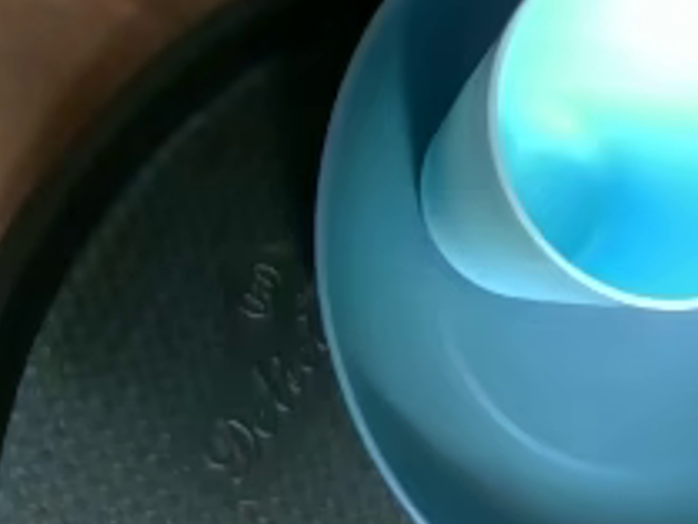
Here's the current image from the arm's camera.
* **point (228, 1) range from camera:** 28.1 cm
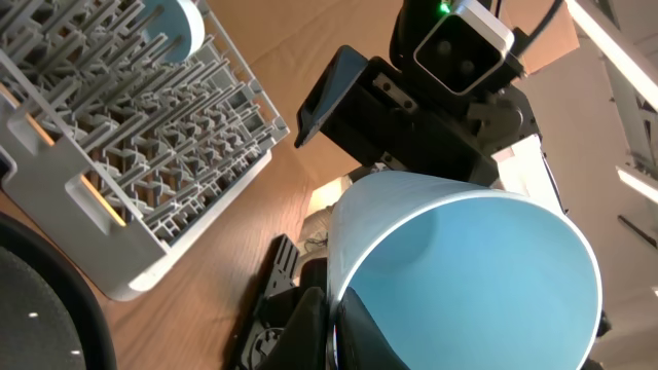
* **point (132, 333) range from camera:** 36.3 cm
